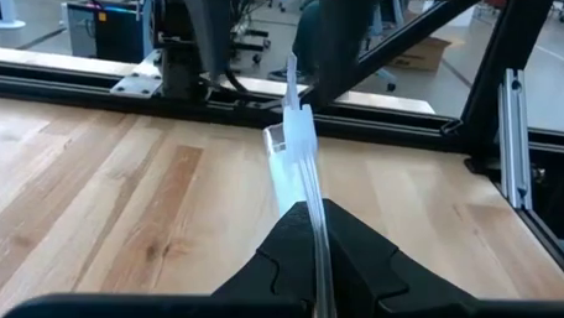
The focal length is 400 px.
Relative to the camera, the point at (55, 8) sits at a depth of 149.4 in.
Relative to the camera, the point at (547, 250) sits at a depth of 14.1 in.
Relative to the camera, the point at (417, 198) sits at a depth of 15.9 in.
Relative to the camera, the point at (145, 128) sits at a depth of 18.0 in.
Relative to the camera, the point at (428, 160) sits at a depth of 19.0 in.
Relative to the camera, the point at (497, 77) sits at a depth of 17.8 in.
